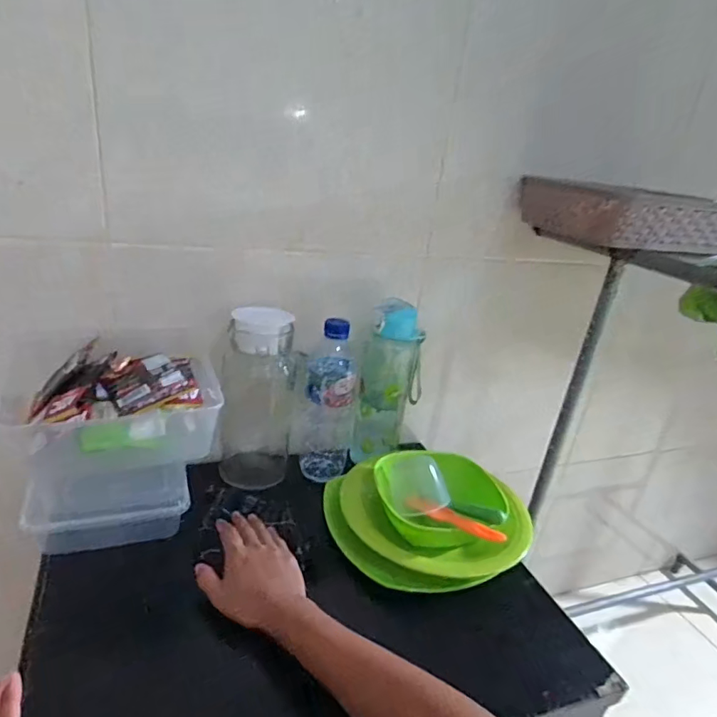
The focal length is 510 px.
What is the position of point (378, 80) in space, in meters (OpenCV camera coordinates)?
(0.023, -0.320, 0.622)

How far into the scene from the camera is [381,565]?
1.820ft

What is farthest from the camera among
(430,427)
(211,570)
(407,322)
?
(430,427)

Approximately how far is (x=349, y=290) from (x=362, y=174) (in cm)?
14.9

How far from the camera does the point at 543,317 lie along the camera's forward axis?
0.778 m

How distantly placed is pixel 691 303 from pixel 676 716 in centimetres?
111.4

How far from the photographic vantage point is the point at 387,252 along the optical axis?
0.719 metres

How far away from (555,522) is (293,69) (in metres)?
1.032

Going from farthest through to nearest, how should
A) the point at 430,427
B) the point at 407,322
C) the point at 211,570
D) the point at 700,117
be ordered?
the point at 430,427 > the point at 700,117 > the point at 407,322 > the point at 211,570

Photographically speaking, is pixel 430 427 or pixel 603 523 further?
pixel 603 523

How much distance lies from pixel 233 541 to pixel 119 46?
20.00 inches

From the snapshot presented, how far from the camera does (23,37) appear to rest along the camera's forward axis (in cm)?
49.9

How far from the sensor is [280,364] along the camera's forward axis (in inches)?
25.06

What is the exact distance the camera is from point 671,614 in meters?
1.241

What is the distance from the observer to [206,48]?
1.852 ft

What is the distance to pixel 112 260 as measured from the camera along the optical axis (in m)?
0.584

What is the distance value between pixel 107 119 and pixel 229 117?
0.129 m

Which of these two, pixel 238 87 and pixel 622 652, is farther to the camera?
pixel 622 652

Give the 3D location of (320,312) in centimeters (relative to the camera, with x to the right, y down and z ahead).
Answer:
(-5.3, -6.2, 71.2)

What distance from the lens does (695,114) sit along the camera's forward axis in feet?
2.542

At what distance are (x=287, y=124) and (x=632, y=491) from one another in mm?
1374

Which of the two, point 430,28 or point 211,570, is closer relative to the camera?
point 211,570

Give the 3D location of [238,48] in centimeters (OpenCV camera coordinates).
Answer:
(-12.9, -33.1, 57.6)
